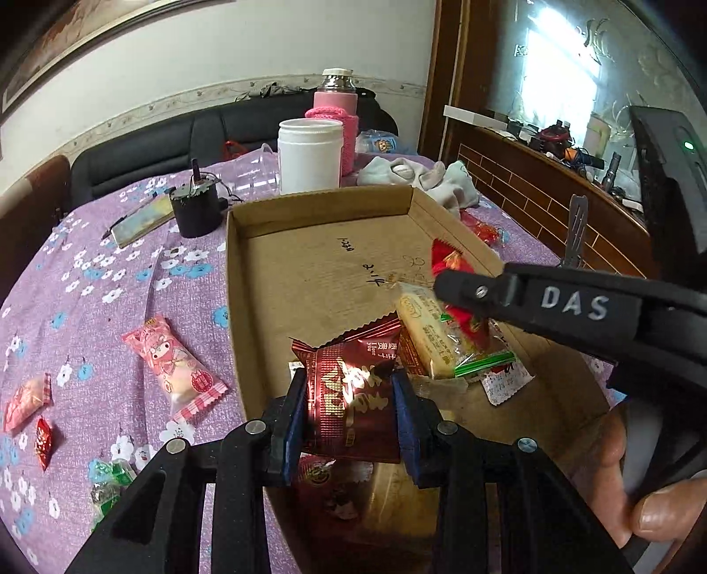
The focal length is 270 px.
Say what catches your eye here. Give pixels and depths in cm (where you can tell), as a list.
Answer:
- green sweet (108,481)
- dark red snack packet (349,398): 9.7 cm
- white jar (309,154): 28.6 cm
- pink-sleeved bottle (336,114): 33.2 cm
- yellow biscuit pack (427,331): 16.7 cm
- small black motor (195,207): 25.4 cm

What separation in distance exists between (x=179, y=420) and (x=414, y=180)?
0.383m

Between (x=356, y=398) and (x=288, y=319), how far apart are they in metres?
0.110

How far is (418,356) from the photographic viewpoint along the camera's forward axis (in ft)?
0.532

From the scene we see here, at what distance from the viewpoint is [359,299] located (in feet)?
0.686

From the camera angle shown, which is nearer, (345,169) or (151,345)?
(151,345)

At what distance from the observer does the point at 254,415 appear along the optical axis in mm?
118

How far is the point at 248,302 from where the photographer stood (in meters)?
0.200

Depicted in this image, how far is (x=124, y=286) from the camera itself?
208mm

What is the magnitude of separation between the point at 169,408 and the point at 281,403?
0.108m

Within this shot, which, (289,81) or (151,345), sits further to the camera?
(289,81)

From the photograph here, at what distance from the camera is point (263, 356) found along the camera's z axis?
172mm

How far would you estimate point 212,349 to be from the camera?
173mm

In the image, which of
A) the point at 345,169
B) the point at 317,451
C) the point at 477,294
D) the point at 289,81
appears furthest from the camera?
the point at 289,81

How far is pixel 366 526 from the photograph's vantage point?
88 millimetres

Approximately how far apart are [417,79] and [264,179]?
1.601 metres

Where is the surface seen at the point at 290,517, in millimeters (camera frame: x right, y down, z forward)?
(-26, 93, 90)

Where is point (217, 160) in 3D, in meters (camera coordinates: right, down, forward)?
(-0.614, -0.669, 1.024)
